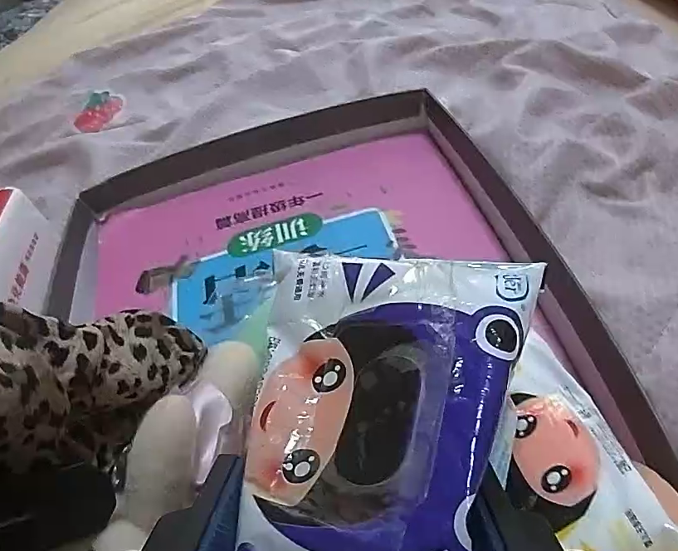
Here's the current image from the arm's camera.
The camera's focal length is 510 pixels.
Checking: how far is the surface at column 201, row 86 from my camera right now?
Somewhere near 43.7 cm.
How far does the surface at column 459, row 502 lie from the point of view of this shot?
Close to 8.8 cm.
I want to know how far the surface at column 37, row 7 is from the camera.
Estimated at 122.4 cm.
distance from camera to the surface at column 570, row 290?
18.4 cm, roughly.
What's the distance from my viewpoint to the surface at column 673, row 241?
It's roughly 21.5 cm from the lens.
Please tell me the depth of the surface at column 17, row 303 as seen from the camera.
About 20.5 cm from the camera.
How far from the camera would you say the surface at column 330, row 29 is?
Depth: 46.9 cm.
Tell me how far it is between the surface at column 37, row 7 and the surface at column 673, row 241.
170.0 cm
